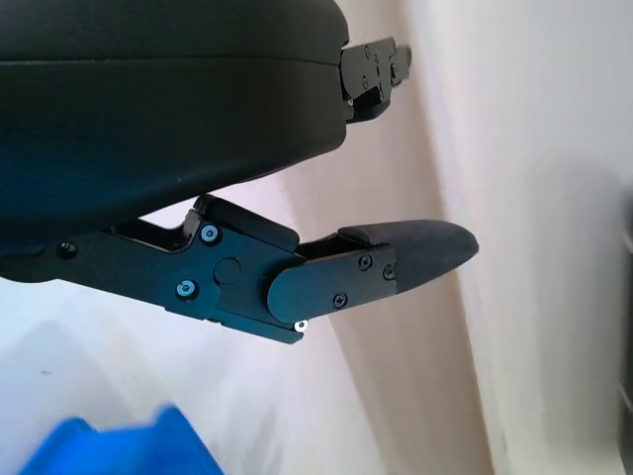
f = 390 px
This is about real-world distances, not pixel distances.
The Euclidean distance from the point at (433, 148) to the point at (447, 142) measures 1.7 centimeters.
The point at (52, 293) and the point at (606, 56) differ in depth, and the closer of them is the point at (52, 293).
The depth at the point at (52, 307) is 19.3 centimeters.
The distance separating the point at (363, 179) and the point at (52, 307) is roughly 37.5 centimeters.
